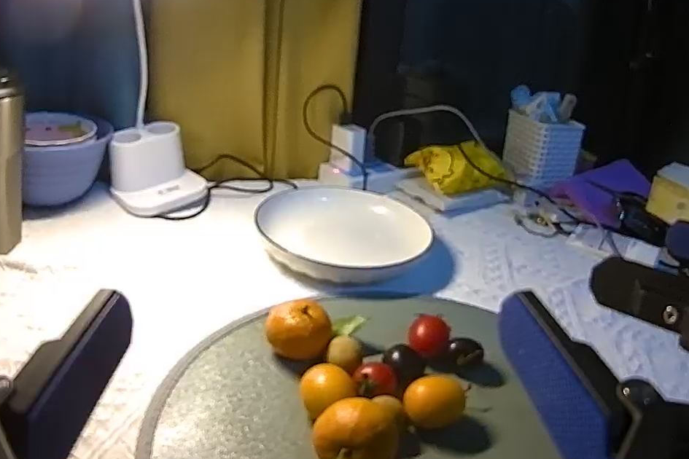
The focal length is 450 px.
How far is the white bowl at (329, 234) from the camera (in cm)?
44.0
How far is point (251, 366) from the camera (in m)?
0.273
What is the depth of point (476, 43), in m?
0.747
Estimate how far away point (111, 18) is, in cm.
44.4
